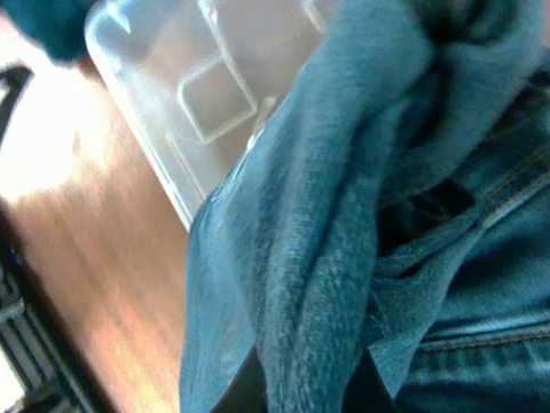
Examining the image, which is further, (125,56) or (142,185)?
(142,185)

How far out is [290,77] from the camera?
0.412 m

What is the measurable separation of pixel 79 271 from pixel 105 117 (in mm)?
183

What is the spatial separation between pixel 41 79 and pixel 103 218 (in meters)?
0.187

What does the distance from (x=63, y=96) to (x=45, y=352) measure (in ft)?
0.977

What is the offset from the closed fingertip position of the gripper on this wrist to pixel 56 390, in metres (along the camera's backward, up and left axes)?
(-0.330, -0.173, 0.249)

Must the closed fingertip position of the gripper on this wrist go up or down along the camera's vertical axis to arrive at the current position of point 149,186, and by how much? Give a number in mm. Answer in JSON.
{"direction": "up", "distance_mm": 58}

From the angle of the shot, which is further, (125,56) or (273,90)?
(273,90)

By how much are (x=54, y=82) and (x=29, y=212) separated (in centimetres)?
16.0

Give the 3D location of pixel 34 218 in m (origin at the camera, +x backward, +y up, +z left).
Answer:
(-0.454, -0.015, 0.288)

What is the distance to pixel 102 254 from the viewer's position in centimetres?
44.0

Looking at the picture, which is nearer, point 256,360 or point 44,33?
point 256,360

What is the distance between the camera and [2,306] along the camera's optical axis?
0.430 meters

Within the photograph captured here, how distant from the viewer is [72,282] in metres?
0.445

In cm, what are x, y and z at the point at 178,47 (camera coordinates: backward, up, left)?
(-43.3, 18.4, 11.2)

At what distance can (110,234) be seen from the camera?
0.439 m

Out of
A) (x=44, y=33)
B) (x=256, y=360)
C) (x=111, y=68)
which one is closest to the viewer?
(x=256, y=360)

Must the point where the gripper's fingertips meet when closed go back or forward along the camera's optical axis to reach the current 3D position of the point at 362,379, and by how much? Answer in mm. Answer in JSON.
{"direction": "back", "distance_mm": 31}

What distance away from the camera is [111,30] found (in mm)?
307

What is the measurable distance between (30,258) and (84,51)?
0.252m

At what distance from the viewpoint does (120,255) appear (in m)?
0.437

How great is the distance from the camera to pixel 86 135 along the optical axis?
1.465ft

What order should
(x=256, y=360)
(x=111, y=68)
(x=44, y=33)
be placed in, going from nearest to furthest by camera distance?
(x=256, y=360) → (x=111, y=68) → (x=44, y=33)

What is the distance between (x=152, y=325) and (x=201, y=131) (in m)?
0.227

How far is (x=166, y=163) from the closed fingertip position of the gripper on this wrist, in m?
0.237

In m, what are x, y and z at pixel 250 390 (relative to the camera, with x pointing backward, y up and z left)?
(-0.061, -0.030, 0.004)

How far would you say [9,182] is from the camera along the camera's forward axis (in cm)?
45.9
